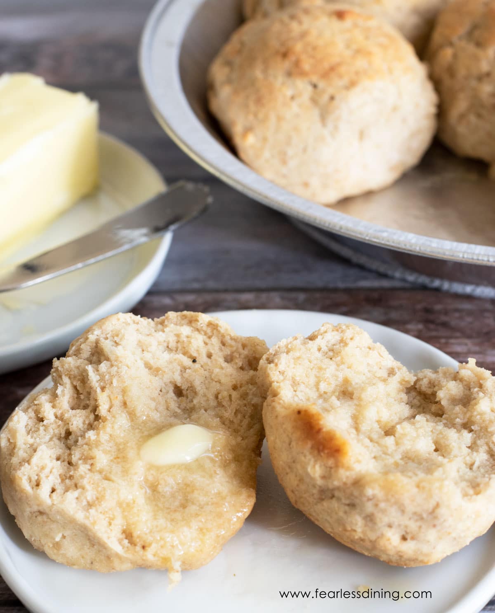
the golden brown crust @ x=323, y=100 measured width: 0.072 m
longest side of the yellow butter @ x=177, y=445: 0.017 m
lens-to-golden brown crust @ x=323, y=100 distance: 0.298 m
